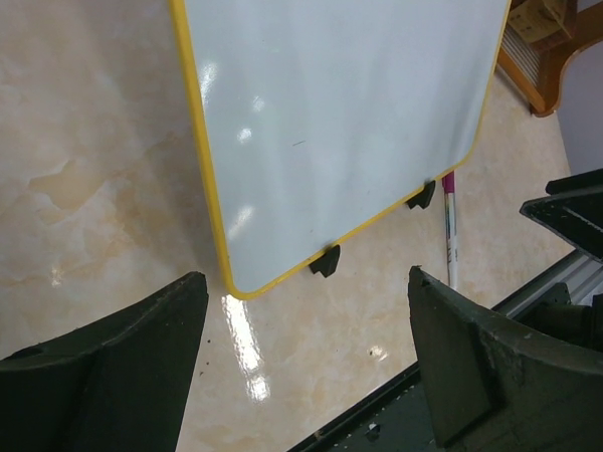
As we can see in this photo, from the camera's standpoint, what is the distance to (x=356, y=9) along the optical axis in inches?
9.51

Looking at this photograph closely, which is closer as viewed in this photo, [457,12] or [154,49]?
[154,49]

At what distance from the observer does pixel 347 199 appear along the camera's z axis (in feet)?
1.06

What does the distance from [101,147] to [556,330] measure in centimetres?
58.4

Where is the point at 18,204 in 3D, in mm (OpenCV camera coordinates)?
(-171, -13, 236)

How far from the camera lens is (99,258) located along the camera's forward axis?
25.8cm

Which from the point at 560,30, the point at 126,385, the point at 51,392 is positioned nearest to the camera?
the point at 51,392

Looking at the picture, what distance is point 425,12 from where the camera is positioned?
291 mm

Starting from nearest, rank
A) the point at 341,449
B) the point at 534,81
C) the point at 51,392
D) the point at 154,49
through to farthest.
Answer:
the point at 51,392 < the point at 154,49 < the point at 341,449 < the point at 534,81

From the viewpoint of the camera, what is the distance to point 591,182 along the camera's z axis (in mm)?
347

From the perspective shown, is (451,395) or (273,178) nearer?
(451,395)

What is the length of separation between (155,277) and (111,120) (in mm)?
114

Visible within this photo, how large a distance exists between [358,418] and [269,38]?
1.081ft

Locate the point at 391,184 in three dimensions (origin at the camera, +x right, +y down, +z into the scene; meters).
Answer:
(0.083, -0.038, 0.363)

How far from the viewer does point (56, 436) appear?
0.211 ft

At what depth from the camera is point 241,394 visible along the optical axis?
30.3 cm

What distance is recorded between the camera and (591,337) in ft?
1.61

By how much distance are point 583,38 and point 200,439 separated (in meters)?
0.77

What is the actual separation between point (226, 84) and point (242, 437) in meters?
0.26

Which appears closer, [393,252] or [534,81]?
[393,252]

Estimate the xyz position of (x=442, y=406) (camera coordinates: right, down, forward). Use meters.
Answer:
(0.039, 0.050, 0.107)

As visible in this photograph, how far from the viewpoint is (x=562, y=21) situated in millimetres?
557

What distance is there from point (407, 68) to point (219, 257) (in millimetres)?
204
